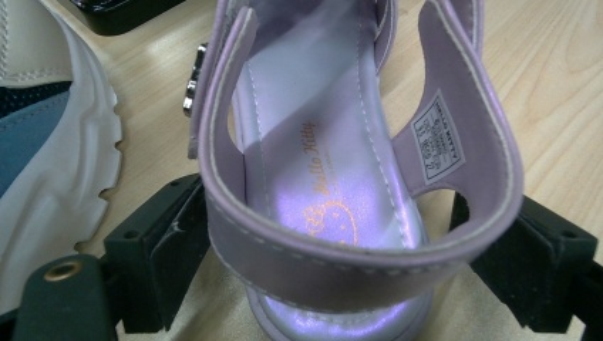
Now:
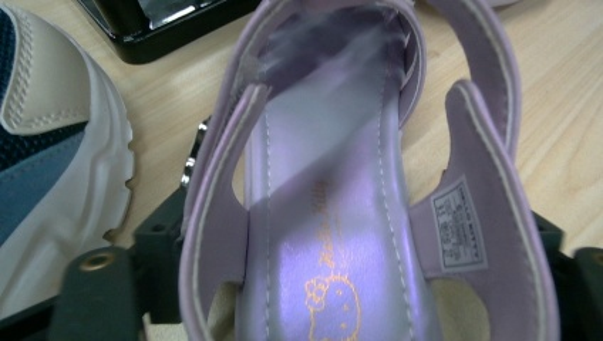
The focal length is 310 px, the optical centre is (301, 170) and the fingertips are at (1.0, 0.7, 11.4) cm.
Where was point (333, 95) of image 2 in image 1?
[312, 49]
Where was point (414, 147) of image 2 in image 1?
[391, 94]
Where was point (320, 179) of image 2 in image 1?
[308, 121]
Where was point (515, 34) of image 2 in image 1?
out of view
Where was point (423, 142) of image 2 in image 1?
[398, 90]
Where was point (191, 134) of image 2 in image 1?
[176, 97]
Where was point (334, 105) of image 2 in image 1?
[314, 58]
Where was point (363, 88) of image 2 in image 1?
[339, 42]
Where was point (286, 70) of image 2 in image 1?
[265, 29]
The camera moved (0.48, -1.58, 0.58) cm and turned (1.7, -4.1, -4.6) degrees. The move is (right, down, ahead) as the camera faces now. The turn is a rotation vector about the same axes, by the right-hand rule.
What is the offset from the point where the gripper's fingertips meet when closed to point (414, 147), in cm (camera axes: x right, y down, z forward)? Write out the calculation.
Match in image 1: (391, 94)
Lens distortion: small
With the camera's turn undone = (391, 94) rotated by (-1.7, 4.1, 4.6) degrees = (421, 110)
Disparity in y = 110 - 147 = -37 px
Pixels from centre = 110 - 170 = -60 px
Depth = (focal length * move down - pixels from centre * move ahead) / disparity = (310 * (-1.58) - (-60) * 0.58) / (-37) = (-489.8 - (-34.8)) / (-37) = -455 / (-37) = 12.3 cm
Right of the camera = (x - centre x) * depth / focal length = (414 - 301) * 12.3 / 310 = 4.5 cm
Down from the camera = (y - centre y) * depth / focal length = (147 - 170) * 12.3 / 310 = -0.9 cm
From the fingertips = (right, down, depth) - fingertips = (4.5, -0.9, 12.3) - (1.0, 0.7, 11.4) = (3.5, -1.6, 0.9) cm
Is that point where the fingertips would close? maybe
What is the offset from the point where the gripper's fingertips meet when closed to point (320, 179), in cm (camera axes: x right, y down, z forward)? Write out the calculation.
Match in image 1: (308, 121)
Lens distortion: small
With the camera's turn undone = (308, 121) rotated by (-1.7, 4.1, 4.6) degrees = (334, 132)
Disparity in y = 132 - 179 = -47 px
Pixels from centre = 132 - 170 = -38 px
Depth = (focal length * move down - pixels from centre * move ahead) / disparity = (310 * (-1.58) - (-38) * 0.58) / (-47) = (-489.8 - (-22.04)) / (-47) = -467.76 / (-47) = 10.0 cm
Right of the camera = (x - centre x) * depth / focal length = (320 - 301) * 10.0 / 310 = 0.6 cm
Down from the camera = (y - centre y) * depth / focal length = (179 - 170) * 10.0 / 310 = 0.3 cm
From the fingertips = (right, down, depth) - fingertips = (0.6, 0.3, 10.0) - (1.0, 0.7, 11.4) = (-0.4, -0.4, -1.4) cm
Is that point where the fingertips would close? yes
